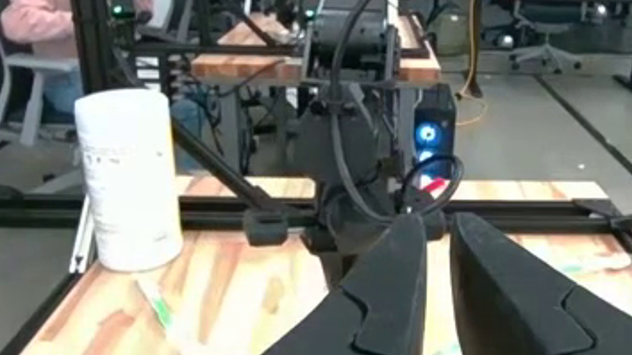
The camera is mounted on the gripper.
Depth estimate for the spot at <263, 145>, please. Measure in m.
2.97m
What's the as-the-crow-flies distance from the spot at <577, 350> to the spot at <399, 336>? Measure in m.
0.02m
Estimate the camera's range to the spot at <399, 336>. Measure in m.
0.06m
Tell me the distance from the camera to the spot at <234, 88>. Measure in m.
1.88m
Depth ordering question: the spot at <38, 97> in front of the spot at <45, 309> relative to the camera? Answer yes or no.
no
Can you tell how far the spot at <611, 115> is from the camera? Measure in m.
3.62m
